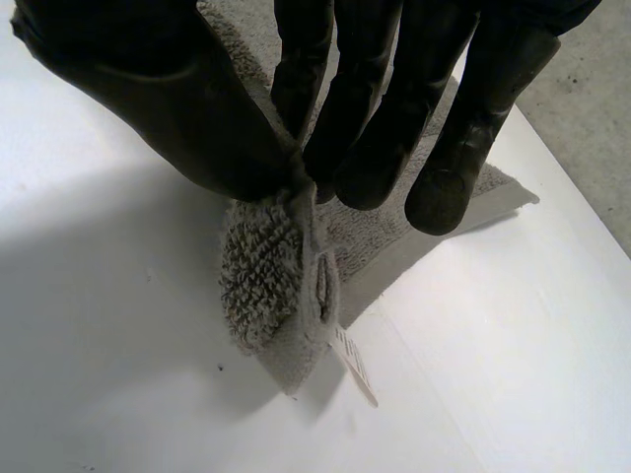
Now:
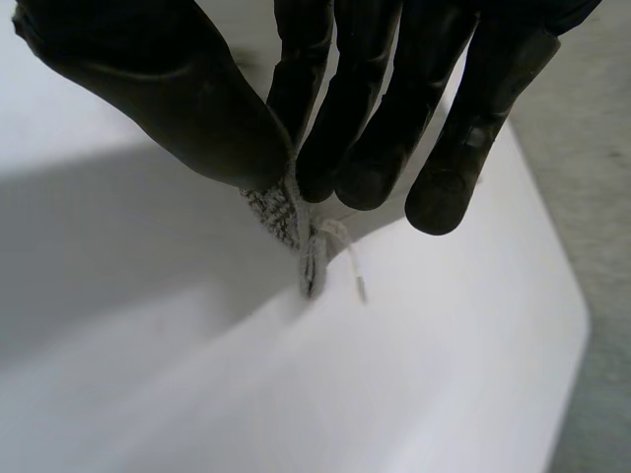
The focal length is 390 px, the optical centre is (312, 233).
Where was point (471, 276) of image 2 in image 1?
[591, 328]
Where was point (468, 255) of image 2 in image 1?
[581, 305]
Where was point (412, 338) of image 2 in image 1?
[568, 406]
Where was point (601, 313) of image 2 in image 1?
out of view
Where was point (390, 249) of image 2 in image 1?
[519, 308]
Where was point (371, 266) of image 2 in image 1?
[509, 328]
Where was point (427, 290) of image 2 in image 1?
[561, 348]
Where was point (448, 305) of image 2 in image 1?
[584, 364]
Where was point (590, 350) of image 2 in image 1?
out of view
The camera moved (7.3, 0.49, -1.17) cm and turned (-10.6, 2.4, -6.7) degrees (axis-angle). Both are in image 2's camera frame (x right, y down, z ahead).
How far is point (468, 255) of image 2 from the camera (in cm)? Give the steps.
Match in image 1: (581, 305)
Lens distortion: small
Corrected for the turn = (581, 305) rotated by (10.6, -2.4, 6.7) degrees = (546, 260)
Disparity in x = 546 − 468 = 78 px
Pixels from centre = 546 − 312 = 234 px
Depth = (focal length × move right − pixels from centre × move ahead) / disparity = (390 × 7.3 − 234 × (-1.17)) / 78 = (2847 − (-273.78)) / 78 = 3120.78 / 78 = 40.0 cm
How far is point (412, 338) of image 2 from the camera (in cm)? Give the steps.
Match in image 1: (568, 406)
Lens distortion: small
Corrected for the turn = (568, 406) rotated by (10.6, -2.4, 6.7) degrees = (514, 347)
Disparity in x = 514 − 412 = 102 px
Pixels from centre = 514 − 312 = 202 px
Depth = (focal length × move right − pixels from centre × move ahead) / disparity = (390 × 7.3 − 202 × (-1.17)) / 102 = (2847 − (-236.34)) / 102 = 3083.34 / 102 = 30.2 cm
